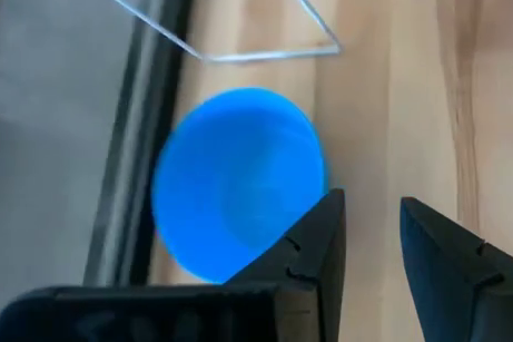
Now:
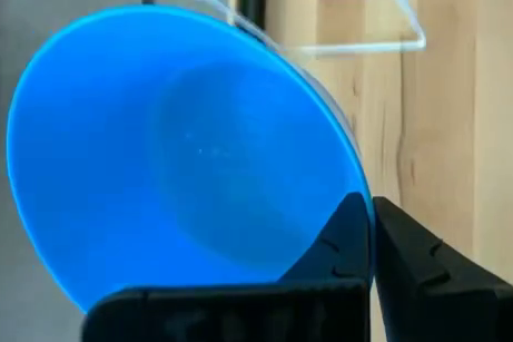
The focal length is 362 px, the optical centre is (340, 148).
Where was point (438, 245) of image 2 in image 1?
on the gripper
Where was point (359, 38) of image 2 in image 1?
[278, 45]
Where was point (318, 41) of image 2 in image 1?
[239, 50]
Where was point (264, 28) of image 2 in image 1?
[186, 39]
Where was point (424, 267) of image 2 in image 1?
on the gripper
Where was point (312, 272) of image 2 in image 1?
on the gripper
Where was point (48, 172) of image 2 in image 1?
out of view
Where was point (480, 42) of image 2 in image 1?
[395, 46]
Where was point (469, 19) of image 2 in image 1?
[384, 23]
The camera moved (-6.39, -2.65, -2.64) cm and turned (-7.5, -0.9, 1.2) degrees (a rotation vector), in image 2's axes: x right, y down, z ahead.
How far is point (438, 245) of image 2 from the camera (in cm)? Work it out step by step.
Same point in image 1: it moves with the camera, so can't triangulate
Depth ≈ 7.3 cm
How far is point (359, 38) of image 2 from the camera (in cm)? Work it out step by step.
Same point in image 1: (278, 45)
Lens distortion: small
Corrected for the turn = (278, 45) rotated by (7.5, 0.9, -1.2) degrees = (278, -7)
Disparity in x = 278 − 359 = -81 px
Pixels from centre = 278 − 340 = -62 px
Depth = (focal length × move right − pixels from centre × move ahead) ÷ disparity = (362 × (-6.39) − (-62) × (-2.64)) ÷ (-81) = (-2313.18 − 163.68) ÷ (-81) = -2476.86 ÷ (-81) = 30.6 cm
